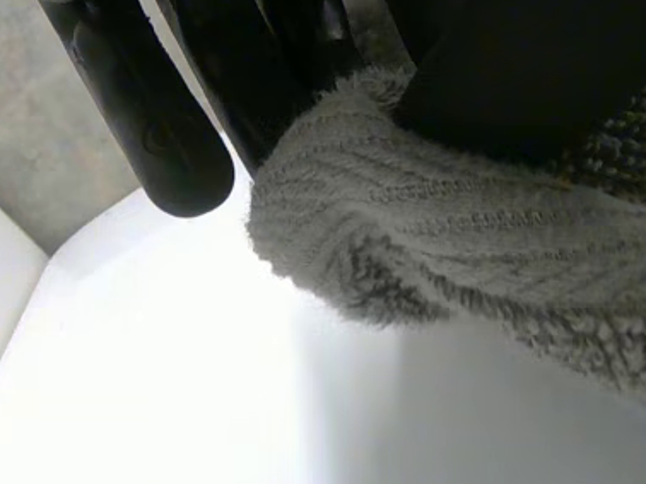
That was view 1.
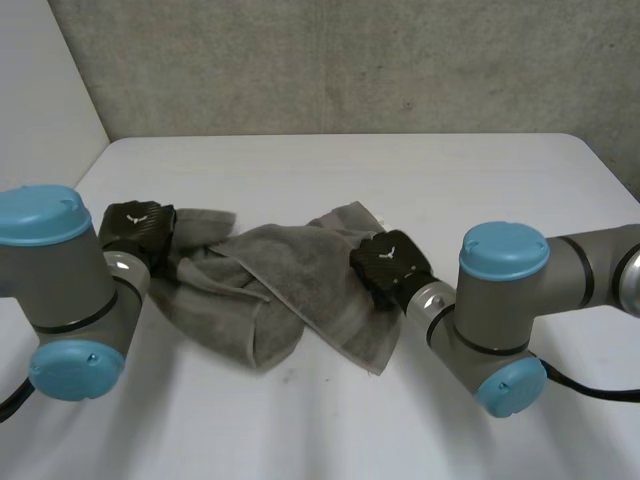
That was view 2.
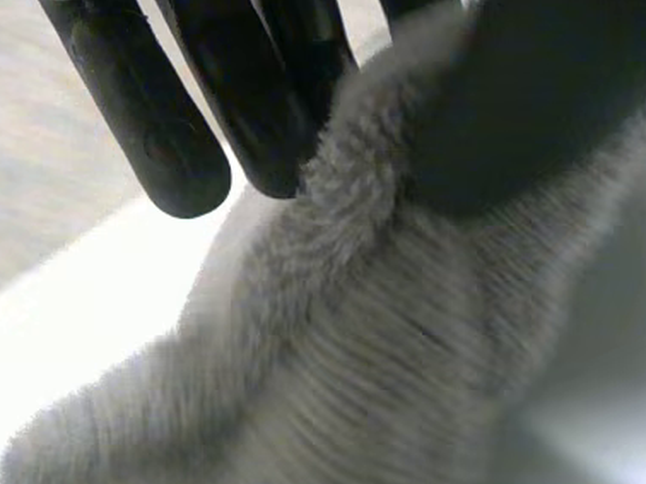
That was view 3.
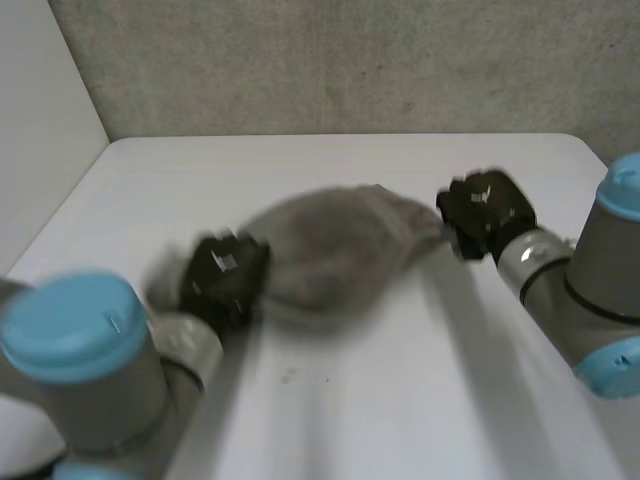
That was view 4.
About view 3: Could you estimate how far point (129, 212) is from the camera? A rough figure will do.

I'd estimate 69 centimetres.

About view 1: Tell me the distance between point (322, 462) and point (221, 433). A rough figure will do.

~6 centimetres

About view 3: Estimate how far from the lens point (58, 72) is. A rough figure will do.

Depth: 66 centimetres.

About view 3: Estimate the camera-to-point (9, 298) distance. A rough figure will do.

About 65 centimetres from the camera.

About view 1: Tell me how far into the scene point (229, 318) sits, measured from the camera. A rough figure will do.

It's 34 centimetres away.

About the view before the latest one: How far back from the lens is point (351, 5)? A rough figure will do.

It's about 75 centimetres away.

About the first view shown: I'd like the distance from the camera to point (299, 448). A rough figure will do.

It's 24 centimetres away.

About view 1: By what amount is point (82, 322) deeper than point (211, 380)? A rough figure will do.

By about 16 centimetres.

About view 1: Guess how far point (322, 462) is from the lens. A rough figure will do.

It's 22 centimetres away.

